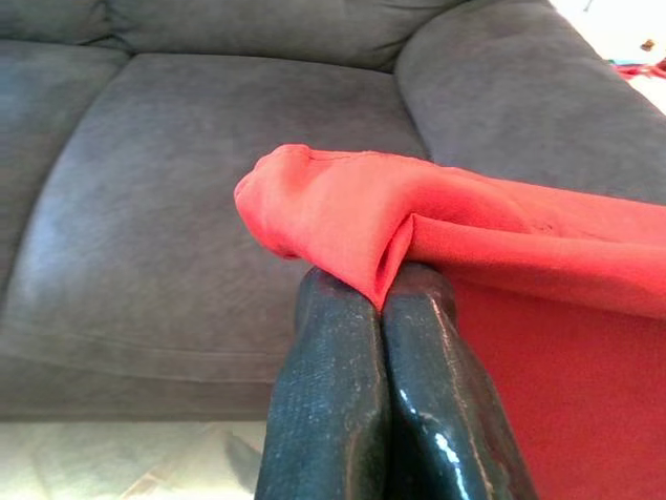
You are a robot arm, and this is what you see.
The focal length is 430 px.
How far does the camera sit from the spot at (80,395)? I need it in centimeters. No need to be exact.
47 centimeters
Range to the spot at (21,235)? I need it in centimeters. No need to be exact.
45 centimeters
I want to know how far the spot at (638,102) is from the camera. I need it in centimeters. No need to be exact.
49 centimeters
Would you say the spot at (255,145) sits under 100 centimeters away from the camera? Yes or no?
yes
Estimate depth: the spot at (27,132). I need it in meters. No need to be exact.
0.52 meters
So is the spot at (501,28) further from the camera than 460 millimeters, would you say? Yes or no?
yes
